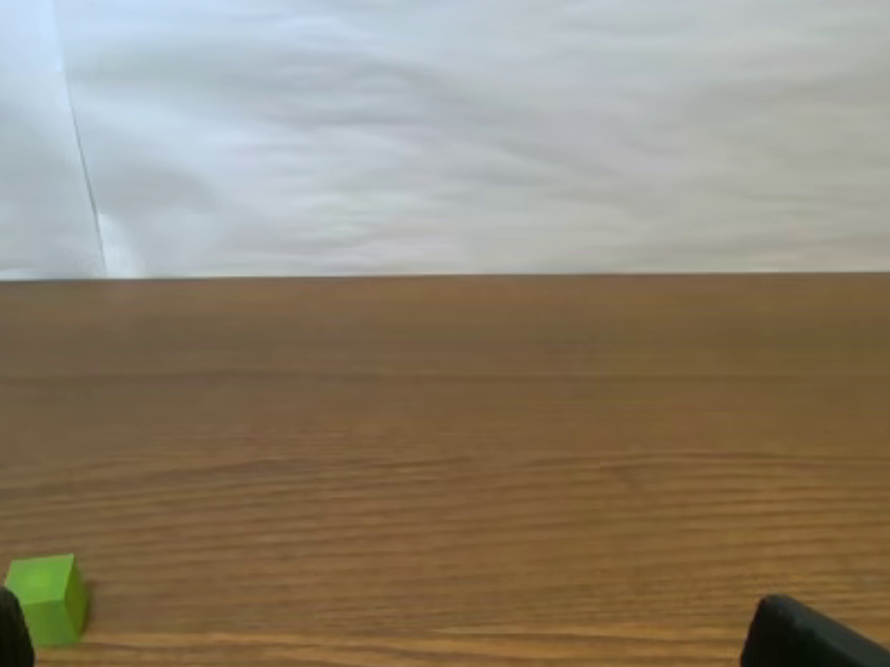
(1) Estimate how much forward motion is left before the fingertips draw even with the small green cube.
Solution: 132 millimetres.
(2) How far left/right must the TCP travel to sit in line with the small green cube?
Solution: Left: 150 millimetres.
